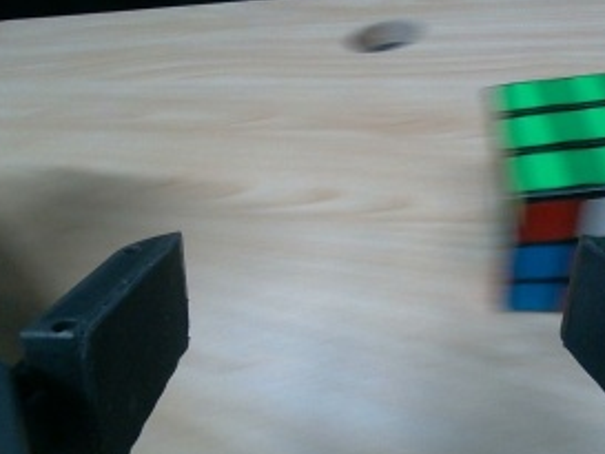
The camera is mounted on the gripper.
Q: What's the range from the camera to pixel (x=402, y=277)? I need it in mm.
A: Approx. 180 millimeters
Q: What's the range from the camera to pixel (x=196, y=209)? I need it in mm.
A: Approx. 241 millimeters
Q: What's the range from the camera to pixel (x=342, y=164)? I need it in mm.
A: Approx. 238 millimeters
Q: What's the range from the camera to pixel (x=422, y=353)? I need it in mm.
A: Approx. 156 millimeters
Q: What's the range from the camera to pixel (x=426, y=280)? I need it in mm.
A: Approx. 177 millimeters
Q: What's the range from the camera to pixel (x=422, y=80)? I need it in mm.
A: Approx. 276 millimeters
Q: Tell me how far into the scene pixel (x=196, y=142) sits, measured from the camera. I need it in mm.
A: Approx. 286 millimeters
